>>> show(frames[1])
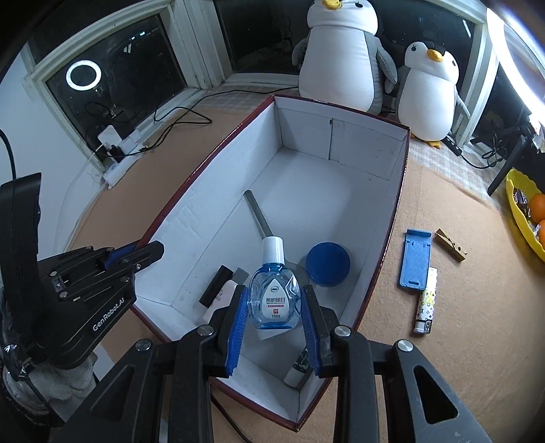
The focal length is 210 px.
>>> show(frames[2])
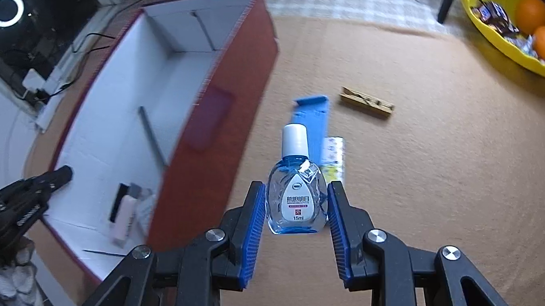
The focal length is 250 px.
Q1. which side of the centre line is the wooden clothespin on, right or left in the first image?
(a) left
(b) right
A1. b

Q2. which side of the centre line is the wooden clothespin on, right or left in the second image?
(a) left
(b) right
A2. b

